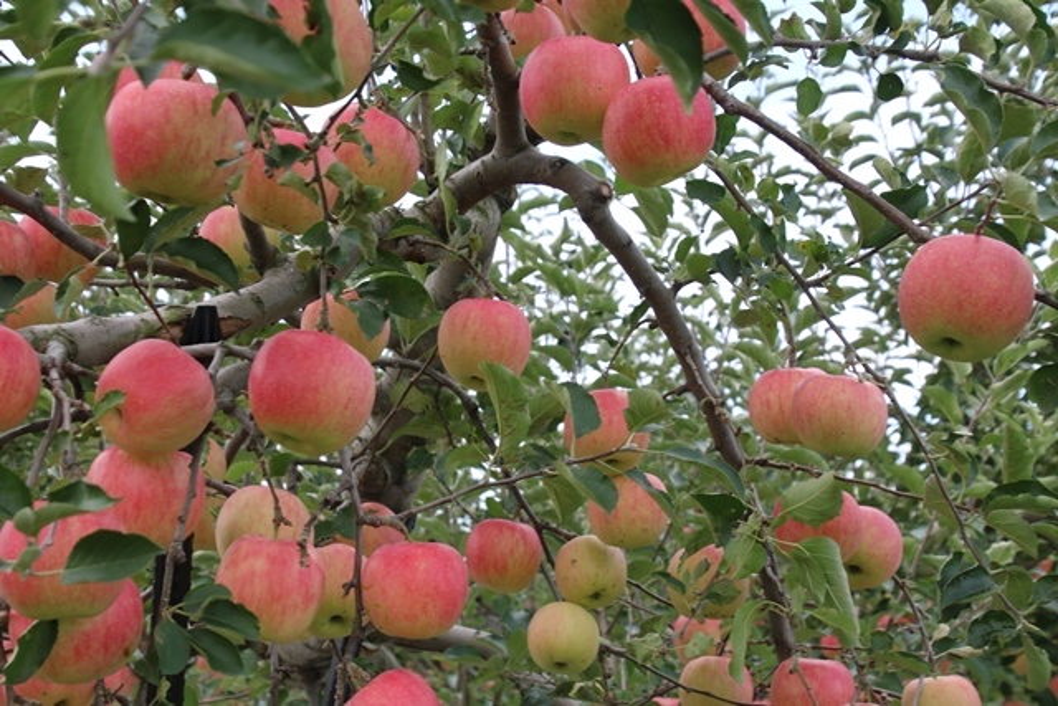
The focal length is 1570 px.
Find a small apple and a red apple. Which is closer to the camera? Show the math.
Small apple: pixel (562, 639), depth ≈ 137.6 cm
Red apple: pixel (966, 296), depth ≈ 115.8 cm
Comparison: 115.8 < 137.6
Closer: red apple
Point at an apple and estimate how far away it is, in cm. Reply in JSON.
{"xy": [174, 141], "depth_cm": 96.5}
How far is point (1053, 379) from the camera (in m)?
1.220
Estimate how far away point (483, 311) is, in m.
1.257
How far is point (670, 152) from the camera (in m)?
1.178
